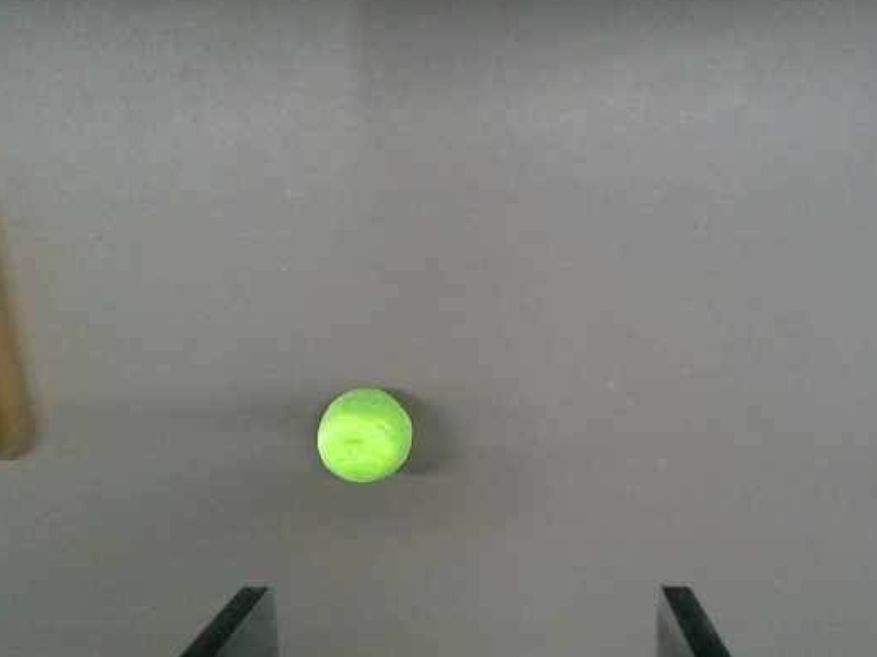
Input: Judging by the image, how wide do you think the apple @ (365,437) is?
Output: 76 mm
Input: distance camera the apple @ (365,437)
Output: 510 mm
